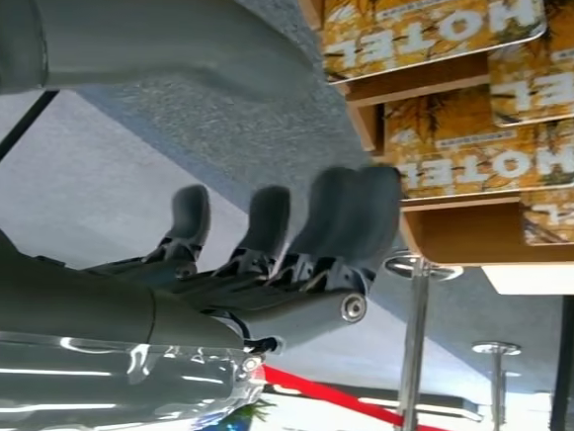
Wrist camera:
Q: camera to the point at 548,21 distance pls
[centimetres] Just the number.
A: 11.9
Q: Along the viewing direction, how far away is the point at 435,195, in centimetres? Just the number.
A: 14.5
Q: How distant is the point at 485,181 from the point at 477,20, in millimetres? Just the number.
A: 49
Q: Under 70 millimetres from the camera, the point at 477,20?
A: no
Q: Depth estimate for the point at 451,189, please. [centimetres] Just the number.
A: 14.2
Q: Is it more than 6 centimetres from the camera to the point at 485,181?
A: yes
